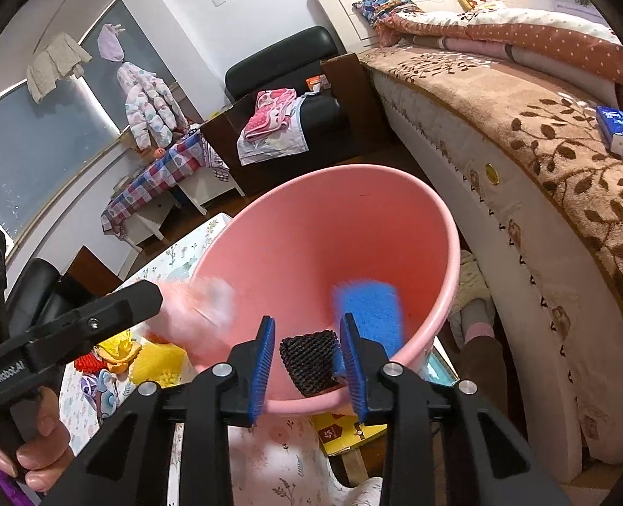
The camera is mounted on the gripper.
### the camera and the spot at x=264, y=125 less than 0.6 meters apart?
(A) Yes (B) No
(B)

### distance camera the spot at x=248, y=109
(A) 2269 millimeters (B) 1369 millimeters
(B)

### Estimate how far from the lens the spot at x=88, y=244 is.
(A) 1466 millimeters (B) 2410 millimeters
(A)

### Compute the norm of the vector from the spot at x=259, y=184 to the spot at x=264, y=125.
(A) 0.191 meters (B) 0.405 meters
(B)

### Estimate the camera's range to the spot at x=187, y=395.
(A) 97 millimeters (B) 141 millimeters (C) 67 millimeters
(C)

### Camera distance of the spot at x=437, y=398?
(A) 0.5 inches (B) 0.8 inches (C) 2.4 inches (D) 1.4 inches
(C)

